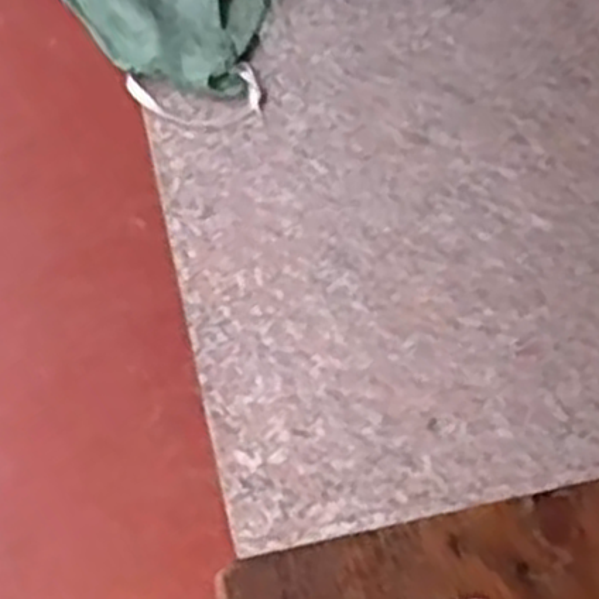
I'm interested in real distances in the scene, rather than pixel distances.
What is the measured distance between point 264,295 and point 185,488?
0.653ft

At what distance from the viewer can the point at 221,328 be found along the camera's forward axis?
0.998 metres

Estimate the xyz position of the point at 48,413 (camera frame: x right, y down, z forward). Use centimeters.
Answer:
(-21.1, 9.6, 93.5)

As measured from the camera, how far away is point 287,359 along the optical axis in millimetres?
980

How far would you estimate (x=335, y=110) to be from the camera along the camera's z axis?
3.751 ft

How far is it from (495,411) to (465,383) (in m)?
0.037

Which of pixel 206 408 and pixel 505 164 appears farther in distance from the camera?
pixel 505 164

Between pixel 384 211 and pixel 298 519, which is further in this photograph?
pixel 384 211

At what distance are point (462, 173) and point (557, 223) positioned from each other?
106 mm

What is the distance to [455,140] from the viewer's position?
1.117 m

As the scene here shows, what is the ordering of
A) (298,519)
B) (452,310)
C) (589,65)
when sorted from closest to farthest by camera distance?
1. (298,519)
2. (452,310)
3. (589,65)

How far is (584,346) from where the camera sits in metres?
0.995

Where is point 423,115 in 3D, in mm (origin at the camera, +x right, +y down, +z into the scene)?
(127, -189, 1133)

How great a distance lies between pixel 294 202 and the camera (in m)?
1.079

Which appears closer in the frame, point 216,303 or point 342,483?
point 342,483

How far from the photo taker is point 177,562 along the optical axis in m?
0.886

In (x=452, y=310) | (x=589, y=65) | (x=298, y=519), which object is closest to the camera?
(x=298, y=519)

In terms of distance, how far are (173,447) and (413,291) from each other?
0.870ft

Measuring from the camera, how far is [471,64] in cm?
117.7

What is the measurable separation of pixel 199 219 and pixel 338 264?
0.142m

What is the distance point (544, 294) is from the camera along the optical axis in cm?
102.2

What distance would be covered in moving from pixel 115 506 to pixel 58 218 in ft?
0.986

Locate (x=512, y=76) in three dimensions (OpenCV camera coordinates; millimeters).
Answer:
(225, -236, 1170)
